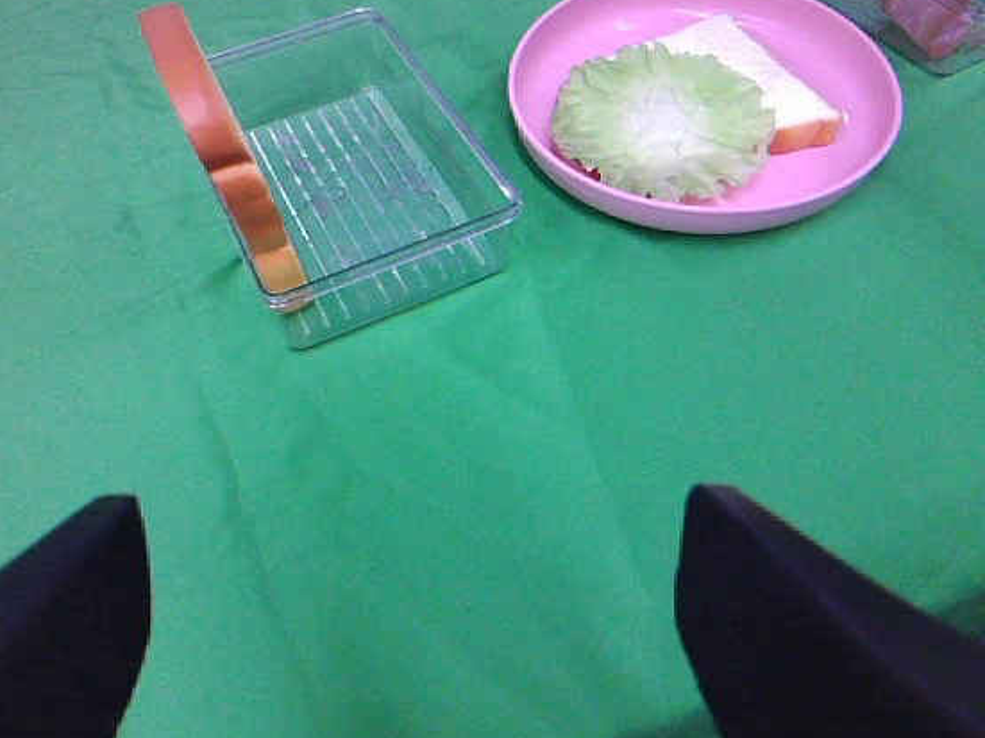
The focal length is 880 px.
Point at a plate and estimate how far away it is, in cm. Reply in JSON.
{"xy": [640, 6], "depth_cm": 56.2}
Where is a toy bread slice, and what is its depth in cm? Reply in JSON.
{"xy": [808, 122], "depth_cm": 48.2}
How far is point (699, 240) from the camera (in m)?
0.463
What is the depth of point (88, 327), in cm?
45.6
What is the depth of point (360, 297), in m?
0.438
